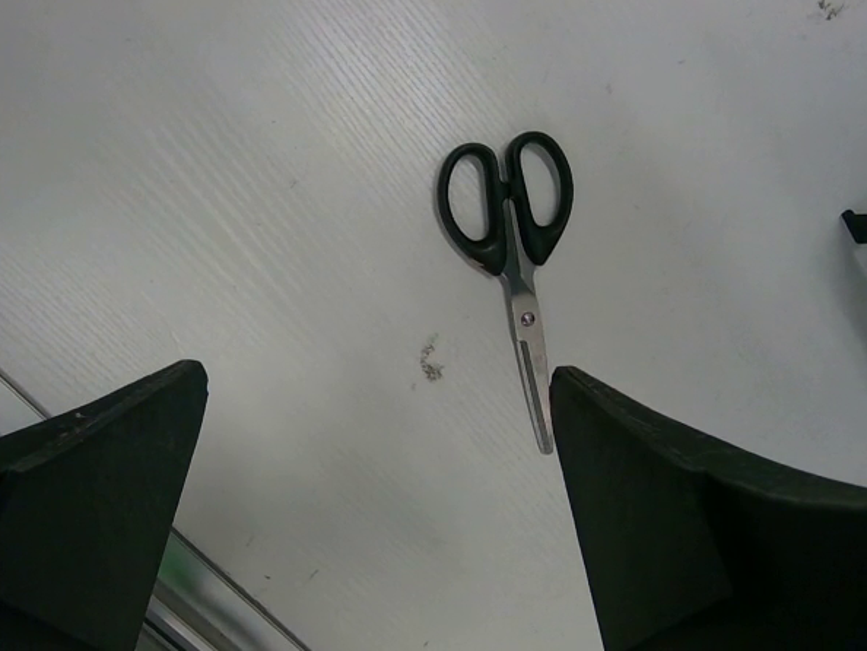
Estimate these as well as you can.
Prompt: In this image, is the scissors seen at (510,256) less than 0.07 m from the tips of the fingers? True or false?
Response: False.

